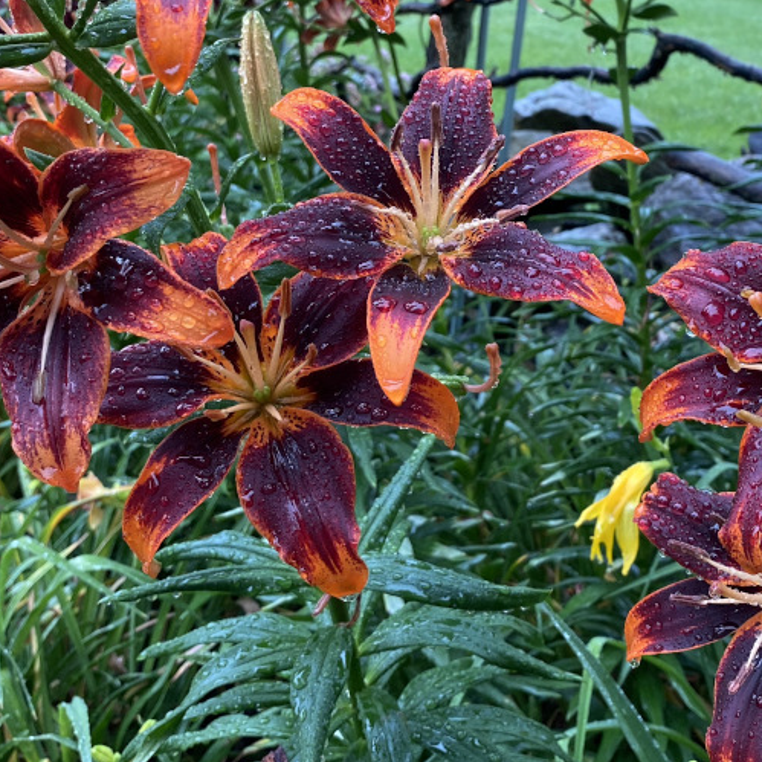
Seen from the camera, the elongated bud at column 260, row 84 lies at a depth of 48.1 centimeters.
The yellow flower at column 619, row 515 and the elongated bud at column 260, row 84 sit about 31.9 centimeters from each other.
